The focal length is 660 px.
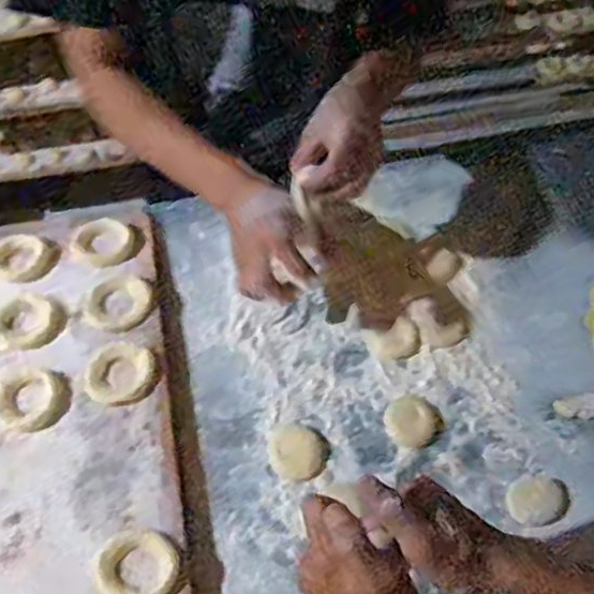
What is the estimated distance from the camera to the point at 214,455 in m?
0.640

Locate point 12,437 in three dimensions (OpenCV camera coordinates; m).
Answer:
(-0.264, 0.134, 0.643)

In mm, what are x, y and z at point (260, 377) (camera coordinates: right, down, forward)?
(-37, 85, 687)

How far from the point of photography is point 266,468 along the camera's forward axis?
0.634 meters

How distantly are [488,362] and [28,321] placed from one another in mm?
467

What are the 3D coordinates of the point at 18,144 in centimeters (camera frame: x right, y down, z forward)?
(-71.1, -38.6, 185.7)

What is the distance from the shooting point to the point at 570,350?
65.5 cm

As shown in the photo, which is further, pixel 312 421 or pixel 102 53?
pixel 102 53

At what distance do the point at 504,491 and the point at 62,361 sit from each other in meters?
0.447

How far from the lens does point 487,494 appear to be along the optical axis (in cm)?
59.0

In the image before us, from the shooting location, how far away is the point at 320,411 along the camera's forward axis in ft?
2.157

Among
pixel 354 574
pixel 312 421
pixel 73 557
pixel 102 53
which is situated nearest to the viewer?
pixel 354 574

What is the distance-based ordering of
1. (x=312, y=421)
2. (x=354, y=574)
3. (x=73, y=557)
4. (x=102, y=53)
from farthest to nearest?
(x=102, y=53)
(x=312, y=421)
(x=73, y=557)
(x=354, y=574)

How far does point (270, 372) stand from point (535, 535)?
305 mm

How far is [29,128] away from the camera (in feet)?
6.035

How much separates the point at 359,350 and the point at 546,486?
229 mm

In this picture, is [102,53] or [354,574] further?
[102,53]

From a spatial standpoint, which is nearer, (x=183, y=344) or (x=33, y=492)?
(x=33, y=492)

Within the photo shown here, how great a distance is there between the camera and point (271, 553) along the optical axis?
591 mm

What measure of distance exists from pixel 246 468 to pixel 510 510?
9.99 inches

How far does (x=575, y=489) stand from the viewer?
1.908ft

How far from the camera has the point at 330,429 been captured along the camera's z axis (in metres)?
0.645

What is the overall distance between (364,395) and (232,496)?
16.2cm
